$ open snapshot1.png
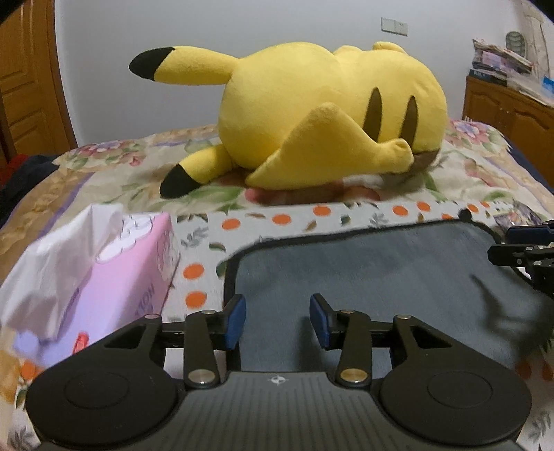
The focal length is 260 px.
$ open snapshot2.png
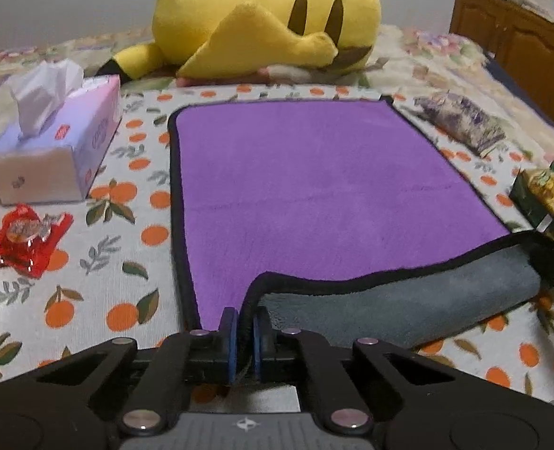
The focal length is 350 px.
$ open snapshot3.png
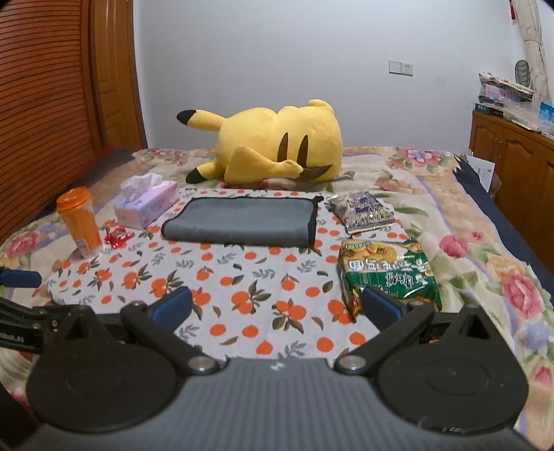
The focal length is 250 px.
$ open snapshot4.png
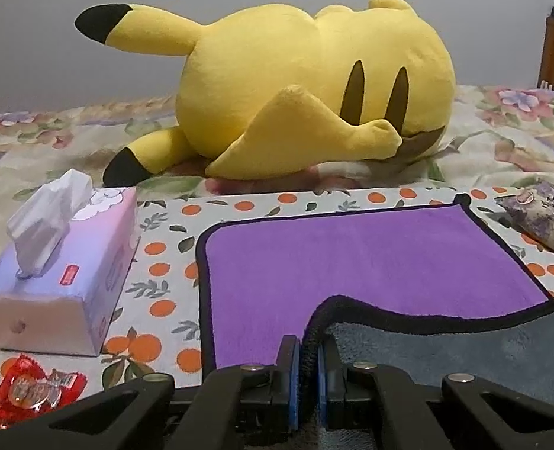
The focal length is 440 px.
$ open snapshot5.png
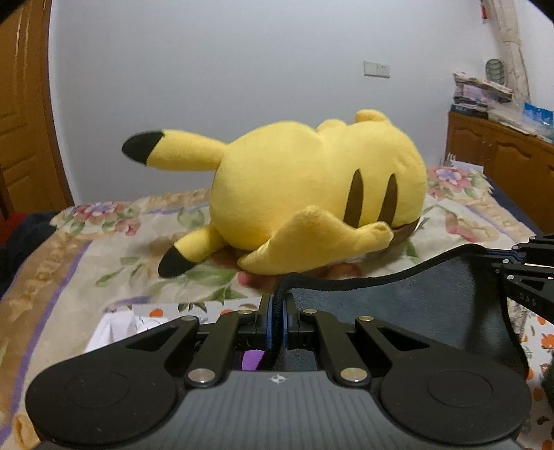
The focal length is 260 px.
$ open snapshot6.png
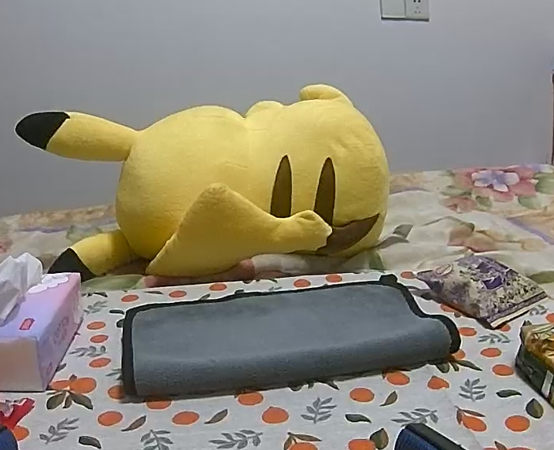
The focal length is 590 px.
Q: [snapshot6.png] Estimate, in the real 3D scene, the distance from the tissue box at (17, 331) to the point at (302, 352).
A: 24.2 centimeters
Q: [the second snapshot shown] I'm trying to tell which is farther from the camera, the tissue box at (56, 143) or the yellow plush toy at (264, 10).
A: the yellow plush toy
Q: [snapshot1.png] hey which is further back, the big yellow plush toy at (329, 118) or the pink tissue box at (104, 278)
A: the big yellow plush toy
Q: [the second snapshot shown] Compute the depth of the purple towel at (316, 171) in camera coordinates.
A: 30.8 centimeters
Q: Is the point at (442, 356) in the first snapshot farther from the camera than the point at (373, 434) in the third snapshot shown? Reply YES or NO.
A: YES
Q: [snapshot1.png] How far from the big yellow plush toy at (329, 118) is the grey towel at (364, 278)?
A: 15.9 centimeters
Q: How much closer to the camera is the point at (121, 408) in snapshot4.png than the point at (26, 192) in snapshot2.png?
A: 15.2 centimeters
